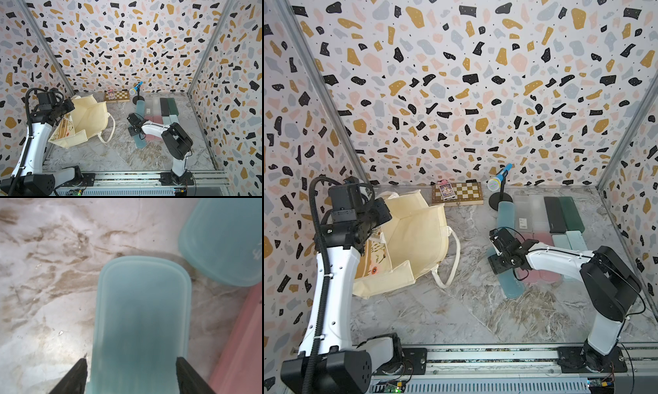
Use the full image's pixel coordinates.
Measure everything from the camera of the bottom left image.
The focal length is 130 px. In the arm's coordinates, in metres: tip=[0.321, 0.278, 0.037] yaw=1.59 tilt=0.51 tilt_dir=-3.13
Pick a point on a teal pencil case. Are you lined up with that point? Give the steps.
Teal pencil case: pixel (141, 299)
Where the gripper would land: (132, 354)
Error right in the picture ≈ 0.008 m
Error up in the picture ≈ 0.044 m
Picture right, in the arm's axes = (cos(yaw), sin(yaw)) = (cos(1.59), sin(1.59)) = (-0.019, 1.000)
Picture up, in the arm's axes = (-sin(yaw), cos(yaw)) = (-1.000, -0.019)
Move = error right × picture right + error up × picture up = 0.008 × (-0.019, 1.000) + 0.044 × (-1.000, -0.019) = (-0.044, 0.007) m
Goal = tip + move = (0.321, 0.278) + (-0.044, 0.007) = (0.277, 0.285) m
Distance to move = √((-0.044)² + 0.007²) = 0.045 m
Lined up (within 0.02 m)? 0.045 ≥ 0.02, so no
